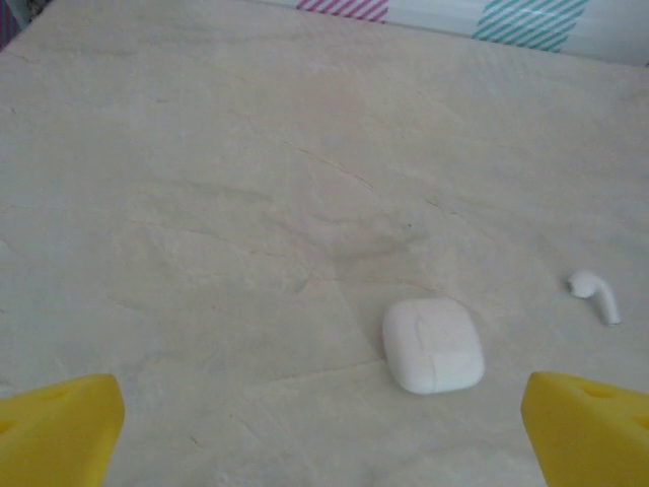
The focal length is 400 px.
Query: Would the closed white charging case go between two walls 2.2 cm apart?
Result: no
Query: Estimate the camera's range to the closed white charging case. Tell me briefly.
Result: Roughly 18.3 cm from the viewpoint.
Query: Tell which is farther away: the counter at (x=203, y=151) or the white earbud. Tell me briefly.
Result: The counter is further.
